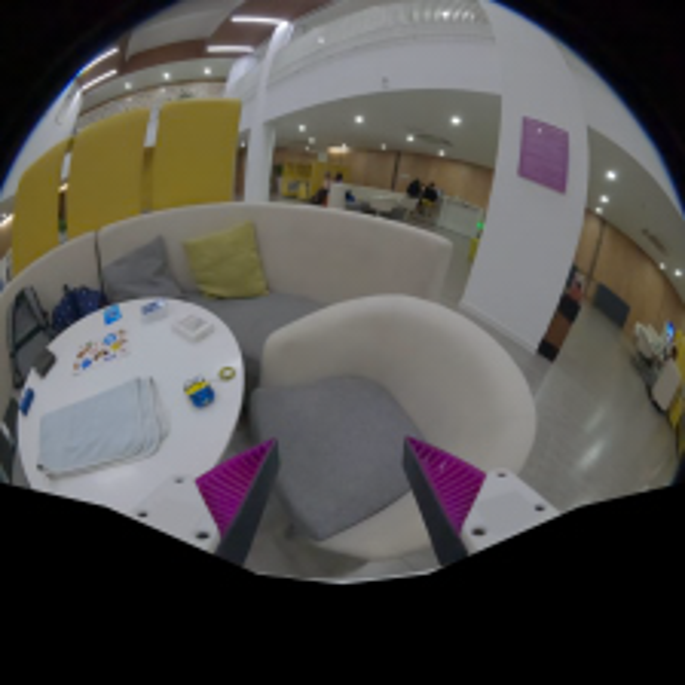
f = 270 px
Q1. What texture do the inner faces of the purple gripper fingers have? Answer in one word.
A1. Ridged

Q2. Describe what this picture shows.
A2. A two-fingered gripper is in front of a cream armchair with a grey seat, beside a white table with a folded cloth and small items on it, in a large indoor lounge area.

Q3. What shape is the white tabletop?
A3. The white tabletop is round.

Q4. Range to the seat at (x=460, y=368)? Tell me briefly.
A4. The seat at (x=460, y=368) appears at a camera distance of 68.0 cm.

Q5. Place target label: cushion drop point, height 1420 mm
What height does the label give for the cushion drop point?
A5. 1420 mm

